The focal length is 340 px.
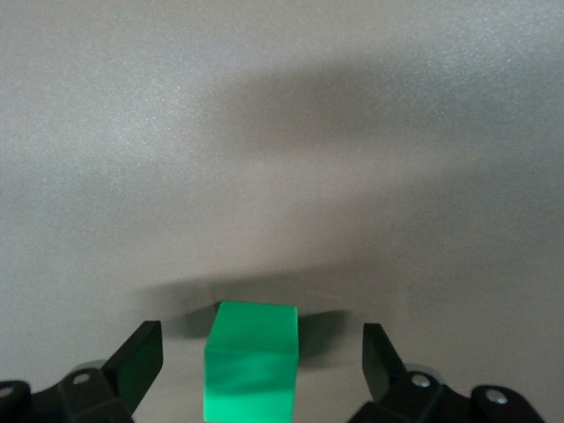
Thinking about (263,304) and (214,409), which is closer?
(214,409)

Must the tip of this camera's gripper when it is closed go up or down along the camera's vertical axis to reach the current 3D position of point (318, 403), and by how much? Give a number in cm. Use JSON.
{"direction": "down", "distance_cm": 2.9}

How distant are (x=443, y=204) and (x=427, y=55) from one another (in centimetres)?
5.7

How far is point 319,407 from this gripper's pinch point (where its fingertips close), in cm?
4.2

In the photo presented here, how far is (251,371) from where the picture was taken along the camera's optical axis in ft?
0.414

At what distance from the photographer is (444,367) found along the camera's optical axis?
6.22 inches

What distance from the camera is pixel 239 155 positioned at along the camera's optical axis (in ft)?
0.443

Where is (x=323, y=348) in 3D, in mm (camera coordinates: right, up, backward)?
(18, -62, -157)

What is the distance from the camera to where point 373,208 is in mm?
139

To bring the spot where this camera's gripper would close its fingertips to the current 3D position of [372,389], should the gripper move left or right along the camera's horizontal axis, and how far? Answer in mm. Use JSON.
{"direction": "right", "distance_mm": 44}

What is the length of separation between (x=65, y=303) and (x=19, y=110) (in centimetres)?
8.4

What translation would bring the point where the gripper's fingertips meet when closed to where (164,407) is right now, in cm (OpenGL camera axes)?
(-4.9, -3.3, -0.4)

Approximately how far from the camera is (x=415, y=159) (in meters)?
0.133

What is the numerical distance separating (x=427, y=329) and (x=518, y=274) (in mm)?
45

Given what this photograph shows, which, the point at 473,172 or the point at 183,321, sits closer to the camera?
the point at 473,172

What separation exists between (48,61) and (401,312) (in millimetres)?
175

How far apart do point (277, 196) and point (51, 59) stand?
0.100 metres

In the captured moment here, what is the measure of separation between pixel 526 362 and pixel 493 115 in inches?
4.48

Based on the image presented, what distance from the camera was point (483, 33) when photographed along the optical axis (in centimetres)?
12.1

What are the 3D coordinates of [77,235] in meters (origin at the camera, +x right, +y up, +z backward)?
(-0.089, -0.009, -0.146)

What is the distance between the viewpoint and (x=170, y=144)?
0.135 metres

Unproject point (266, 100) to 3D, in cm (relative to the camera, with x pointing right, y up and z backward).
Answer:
(-0.7, 4.4, -12.9)

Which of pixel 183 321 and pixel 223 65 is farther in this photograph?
pixel 183 321

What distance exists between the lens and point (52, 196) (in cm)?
14.1

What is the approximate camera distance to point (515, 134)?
0.130 m
